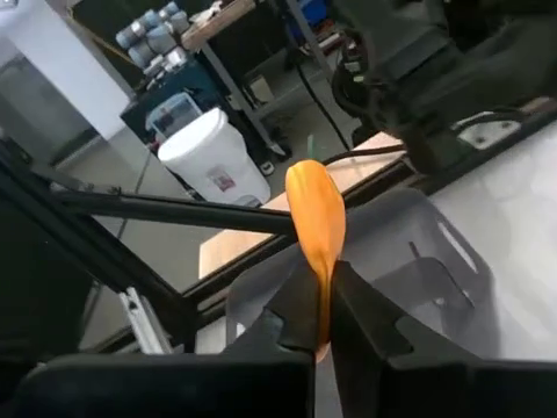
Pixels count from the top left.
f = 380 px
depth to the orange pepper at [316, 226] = 10.5 centimetres
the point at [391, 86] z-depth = 34.3 centimetres
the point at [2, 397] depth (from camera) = 47.0 centimetres
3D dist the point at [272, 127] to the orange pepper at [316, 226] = 272.9 centimetres
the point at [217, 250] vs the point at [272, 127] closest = The point at [217, 250]
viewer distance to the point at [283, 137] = 264.1 centimetres
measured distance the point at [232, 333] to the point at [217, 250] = 26.7 centimetres
